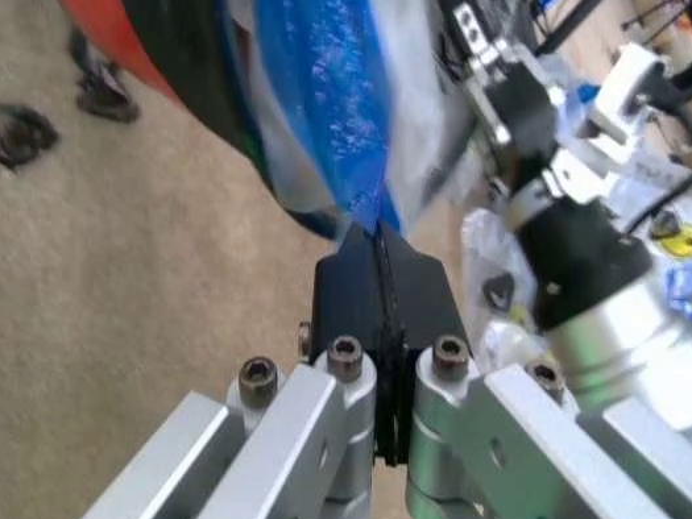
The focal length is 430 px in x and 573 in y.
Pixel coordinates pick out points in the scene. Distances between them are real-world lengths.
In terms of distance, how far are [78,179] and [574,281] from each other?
1.458ft

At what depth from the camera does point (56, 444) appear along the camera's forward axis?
36.2 cm

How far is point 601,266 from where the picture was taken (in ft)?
0.774

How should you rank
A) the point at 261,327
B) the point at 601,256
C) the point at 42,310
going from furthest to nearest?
the point at 261,327, the point at 42,310, the point at 601,256

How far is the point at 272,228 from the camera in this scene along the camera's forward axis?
22.58 inches

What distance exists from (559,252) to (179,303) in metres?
0.376

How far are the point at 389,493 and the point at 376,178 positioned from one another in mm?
548

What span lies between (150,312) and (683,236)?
36.96 inches

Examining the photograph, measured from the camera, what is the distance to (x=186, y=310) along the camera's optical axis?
0.468 m

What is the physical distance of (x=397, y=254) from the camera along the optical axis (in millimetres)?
123

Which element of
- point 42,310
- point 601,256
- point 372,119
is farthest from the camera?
point 42,310

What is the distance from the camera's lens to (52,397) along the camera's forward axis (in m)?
0.369

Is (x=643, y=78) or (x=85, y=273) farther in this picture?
(x=85, y=273)

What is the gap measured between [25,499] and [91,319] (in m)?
0.122

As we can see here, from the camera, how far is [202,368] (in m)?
0.464

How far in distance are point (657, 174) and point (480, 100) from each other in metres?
0.872

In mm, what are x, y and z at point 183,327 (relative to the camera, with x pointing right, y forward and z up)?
(-176, 461, -56)

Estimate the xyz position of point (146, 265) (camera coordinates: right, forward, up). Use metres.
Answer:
(-0.213, 0.451, -0.005)

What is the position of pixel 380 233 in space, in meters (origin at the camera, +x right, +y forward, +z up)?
(0.011, 0.132, 0.006)

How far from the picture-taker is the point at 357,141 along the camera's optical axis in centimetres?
12.6

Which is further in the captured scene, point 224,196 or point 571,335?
point 224,196

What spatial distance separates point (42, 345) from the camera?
14.66 inches

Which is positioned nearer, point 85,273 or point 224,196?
point 85,273
